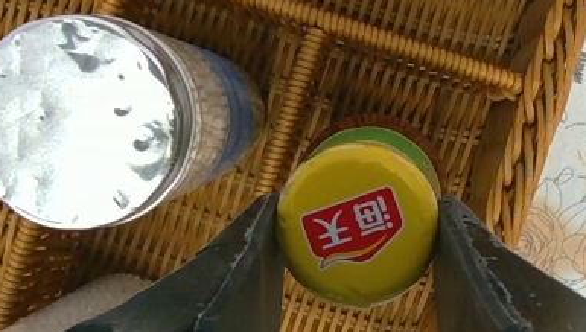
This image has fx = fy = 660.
nearer the camera, the red sauce bottle seen at (358,212) or the spot at pixel (518,142) = The red sauce bottle seen at (358,212)
the spot at pixel (19,87) distance from lens = 177 millimetres
the spot at pixel (289,316) depth estimate = 328 millimetres
